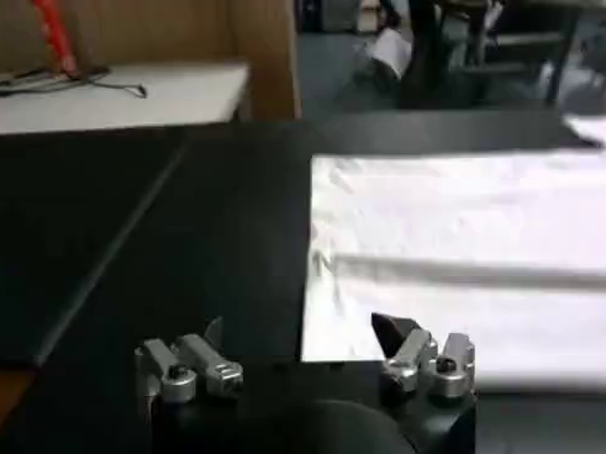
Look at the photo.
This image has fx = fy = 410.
How far is pixel (x=395, y=273) from me, looking through this camera, in cm?

37.2

Guess how far pixel (x=576, y=131) is from the lens. Measure in cm.

58.7

Please give distance of pixel (x=140, y=105) from the shirt at (x=480, y=233). Measure in cm.

76.5

Estimate the distance from the camera to pixel (x=172, y=116). Measure in cm.

80.4

If you measured from the camera, would pixel (x=479, y=143) or the shirt at (x=480, y=233) be closer?

shirt at (x=480, y=233)

How much more depth does pixel (x=140, y=105) have than pixel (x=0, y=290), in cm?

50.0

